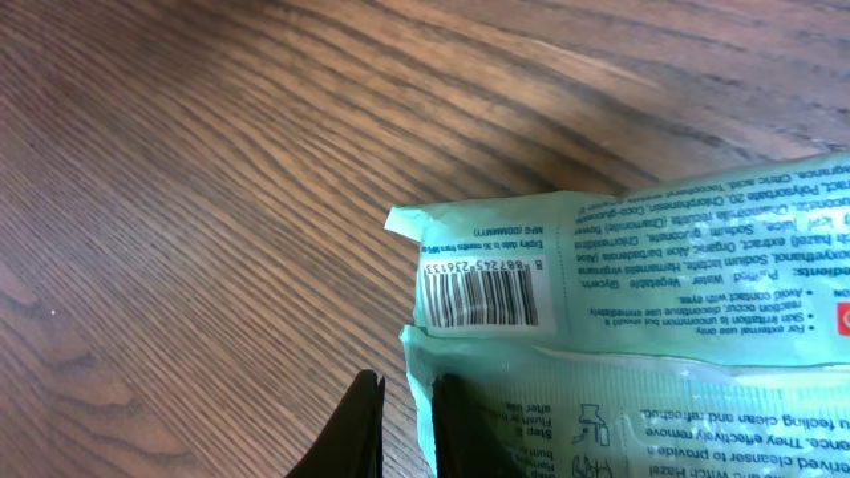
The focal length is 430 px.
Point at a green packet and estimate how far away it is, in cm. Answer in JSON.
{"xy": [692, 270], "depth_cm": 7.7}
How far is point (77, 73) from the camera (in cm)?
16.9
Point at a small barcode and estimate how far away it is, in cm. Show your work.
Pixel: (473, 298)
Edges: (426, 304), (532, 294)
Apparent size = sqrt((532 - 426)**2 + (304 - 294)**2) = 106 px
True size ~ 2.4 cm
Distance from the camera = focal length * true size / apparent size = 430 * 2.4 / 106 = 9.7 cm
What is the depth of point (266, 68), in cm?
13.2
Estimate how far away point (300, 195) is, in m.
0.128
